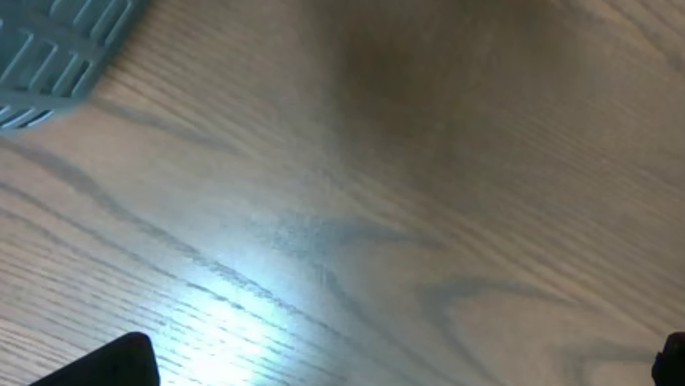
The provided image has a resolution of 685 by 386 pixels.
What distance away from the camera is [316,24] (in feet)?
1.085

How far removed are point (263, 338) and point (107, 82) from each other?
184 millimetres

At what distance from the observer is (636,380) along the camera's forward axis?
347 mm

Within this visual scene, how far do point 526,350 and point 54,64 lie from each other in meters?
0.318

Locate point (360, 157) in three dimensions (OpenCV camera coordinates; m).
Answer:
(0.013, -0.023, 0.335)

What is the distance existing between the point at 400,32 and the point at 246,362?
233 mm

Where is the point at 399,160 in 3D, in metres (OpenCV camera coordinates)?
(0.038, -0.021, 0.336)

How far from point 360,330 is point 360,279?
3.3cm

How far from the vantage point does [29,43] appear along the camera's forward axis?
0.214 meters

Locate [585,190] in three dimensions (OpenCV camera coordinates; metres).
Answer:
(0.168, -0.002, 0.340)

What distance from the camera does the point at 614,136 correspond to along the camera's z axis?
339 mm

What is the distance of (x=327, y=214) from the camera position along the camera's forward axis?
0.336m

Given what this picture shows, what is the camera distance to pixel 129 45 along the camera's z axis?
1.076 ft

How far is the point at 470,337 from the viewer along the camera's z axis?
342mm

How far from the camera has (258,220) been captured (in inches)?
13.17

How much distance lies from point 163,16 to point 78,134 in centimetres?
8.7

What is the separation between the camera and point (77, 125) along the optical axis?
0.329 meters

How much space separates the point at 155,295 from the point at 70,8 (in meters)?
0.177
